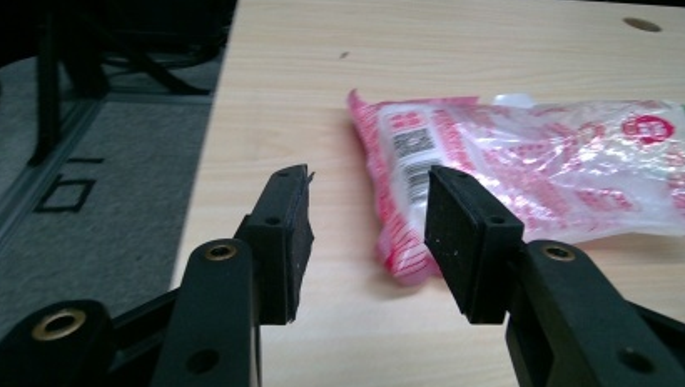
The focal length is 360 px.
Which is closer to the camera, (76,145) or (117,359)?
(117,359)

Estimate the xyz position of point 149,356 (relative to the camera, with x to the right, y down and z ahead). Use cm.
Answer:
(-3.3, 2.8, 6.2)

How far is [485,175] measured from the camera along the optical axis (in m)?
0.194

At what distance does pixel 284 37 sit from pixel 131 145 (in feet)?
3.223

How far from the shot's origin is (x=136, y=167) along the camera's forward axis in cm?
108.3

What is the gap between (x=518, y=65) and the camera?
0.378 meters

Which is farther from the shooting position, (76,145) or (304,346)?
(76,145)

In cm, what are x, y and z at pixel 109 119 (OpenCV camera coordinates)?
(-77.9, -24.9, 121.3)

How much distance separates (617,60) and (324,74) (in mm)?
348

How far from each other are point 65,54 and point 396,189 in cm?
138.9

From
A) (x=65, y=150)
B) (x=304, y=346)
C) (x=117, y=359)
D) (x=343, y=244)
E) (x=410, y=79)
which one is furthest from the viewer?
(x=65, y=150)

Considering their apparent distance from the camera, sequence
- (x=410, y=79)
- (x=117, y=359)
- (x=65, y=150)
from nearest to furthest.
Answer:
(x=117, y=359)
(x=410, y=79)
(x=65, y=150)

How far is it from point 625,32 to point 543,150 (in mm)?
424

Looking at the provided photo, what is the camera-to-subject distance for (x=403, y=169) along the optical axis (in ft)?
0.670

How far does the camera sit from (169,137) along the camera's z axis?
1186 millimetres

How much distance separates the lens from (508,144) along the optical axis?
211mm

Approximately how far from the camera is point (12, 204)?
0.939m

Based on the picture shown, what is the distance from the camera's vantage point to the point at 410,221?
184 millimetres

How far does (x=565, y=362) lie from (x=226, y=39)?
1.713m

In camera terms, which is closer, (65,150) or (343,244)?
(343,244)

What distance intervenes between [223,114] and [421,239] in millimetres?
181

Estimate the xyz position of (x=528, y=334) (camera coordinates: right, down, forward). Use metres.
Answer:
(0.037, 0.028, 0.071)

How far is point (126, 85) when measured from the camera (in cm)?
134.7
